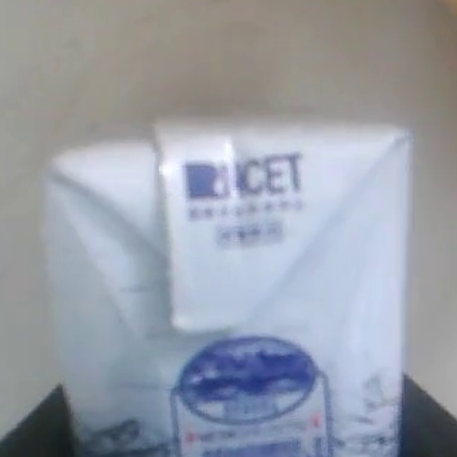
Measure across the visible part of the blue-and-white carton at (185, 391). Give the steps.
Physical span ≈ 4.0 cm
Edge pixels: (65, 390), (399, 395)
Apparent span = √((399 − 65)² + (395 − 390)²) = 334 px
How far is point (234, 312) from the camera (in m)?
0.075
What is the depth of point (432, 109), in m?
0.125
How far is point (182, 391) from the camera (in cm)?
7.7
